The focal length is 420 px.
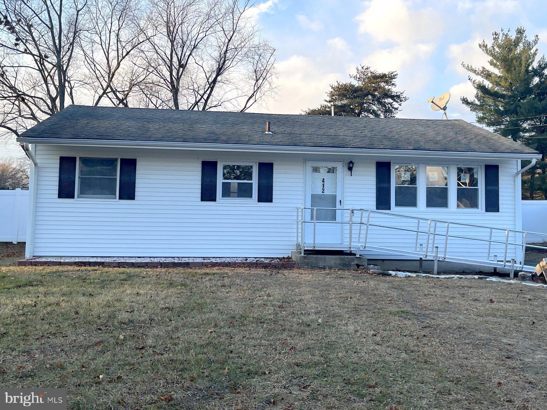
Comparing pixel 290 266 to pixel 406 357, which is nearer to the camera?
pixel 406 357

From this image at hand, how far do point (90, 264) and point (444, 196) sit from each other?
882 cm

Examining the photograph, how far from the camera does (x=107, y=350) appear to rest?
13.8 ft

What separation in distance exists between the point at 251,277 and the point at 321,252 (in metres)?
2.51

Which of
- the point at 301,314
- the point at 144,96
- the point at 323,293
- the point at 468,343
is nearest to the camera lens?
the point at 468,343

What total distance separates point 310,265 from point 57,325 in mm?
5799

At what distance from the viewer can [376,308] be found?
6074 mm

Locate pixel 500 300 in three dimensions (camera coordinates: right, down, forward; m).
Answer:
(3.70, 1.55, 6.91)

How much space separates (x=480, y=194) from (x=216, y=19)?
2001 cm

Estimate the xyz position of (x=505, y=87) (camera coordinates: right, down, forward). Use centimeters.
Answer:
(1395, -705, 2548)

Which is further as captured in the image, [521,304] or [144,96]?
[144,96]

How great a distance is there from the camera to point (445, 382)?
366cm

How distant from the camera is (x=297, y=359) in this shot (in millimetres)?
4082

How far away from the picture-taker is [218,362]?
397 cm

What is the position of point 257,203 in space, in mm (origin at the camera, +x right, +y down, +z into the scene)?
(-396, -47, 10578)

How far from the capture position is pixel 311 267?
957 cm

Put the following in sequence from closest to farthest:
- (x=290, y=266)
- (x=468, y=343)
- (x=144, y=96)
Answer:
(x=468, y=343)
(x=290, y=266)
(x=144, y=96)

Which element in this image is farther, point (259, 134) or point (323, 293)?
point (259, 134)

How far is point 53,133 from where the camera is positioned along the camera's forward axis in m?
9.76

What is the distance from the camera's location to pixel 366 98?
31.4 meters

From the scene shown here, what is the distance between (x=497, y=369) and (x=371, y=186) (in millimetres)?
7187

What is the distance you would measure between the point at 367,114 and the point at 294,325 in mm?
28500

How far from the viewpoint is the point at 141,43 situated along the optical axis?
79.4 ft
